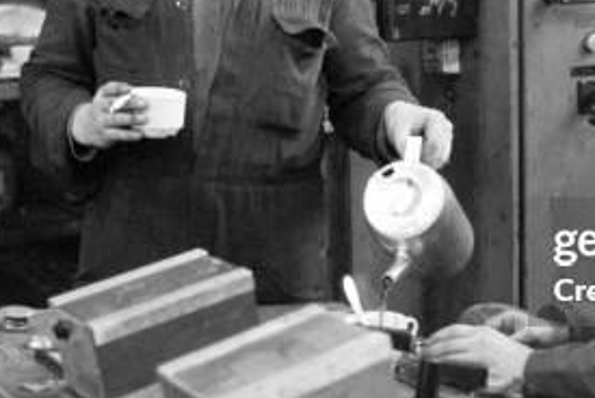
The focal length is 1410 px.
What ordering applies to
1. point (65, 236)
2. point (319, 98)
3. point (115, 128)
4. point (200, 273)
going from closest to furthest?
point (200, 273)
point (115, 128)
point (319, 98)
point (65, 236)

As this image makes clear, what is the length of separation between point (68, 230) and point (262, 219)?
3112 millimetres

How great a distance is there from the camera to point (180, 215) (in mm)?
2457

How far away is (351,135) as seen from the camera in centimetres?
256

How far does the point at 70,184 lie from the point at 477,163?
153cm

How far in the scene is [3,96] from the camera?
198 inches

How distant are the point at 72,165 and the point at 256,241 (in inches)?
13.3

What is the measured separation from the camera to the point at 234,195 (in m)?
2.44

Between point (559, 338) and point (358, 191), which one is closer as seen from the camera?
point (559, 338)

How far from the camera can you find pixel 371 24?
258 centimetres

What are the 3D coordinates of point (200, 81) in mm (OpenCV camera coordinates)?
(-166, -202, 2415)

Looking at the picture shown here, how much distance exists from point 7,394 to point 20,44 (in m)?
3.74

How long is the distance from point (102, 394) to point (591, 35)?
2.34 m

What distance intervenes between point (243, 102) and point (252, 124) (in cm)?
4

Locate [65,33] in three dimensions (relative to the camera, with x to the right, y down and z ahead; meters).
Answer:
(-0.40, -0.29, 2.49)

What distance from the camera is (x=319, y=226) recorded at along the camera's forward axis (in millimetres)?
2544

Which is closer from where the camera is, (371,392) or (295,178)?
(371,392)

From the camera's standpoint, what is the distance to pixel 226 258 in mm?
2465

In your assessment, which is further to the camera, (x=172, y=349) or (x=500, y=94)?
(x=500, y=94)

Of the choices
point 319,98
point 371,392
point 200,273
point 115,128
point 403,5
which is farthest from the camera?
point 403,5

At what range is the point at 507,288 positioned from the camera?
373 centimetres

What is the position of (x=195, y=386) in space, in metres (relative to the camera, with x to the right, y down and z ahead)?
(-0.10, 0.18, 1.42)

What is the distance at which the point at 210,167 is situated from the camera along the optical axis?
2431mm
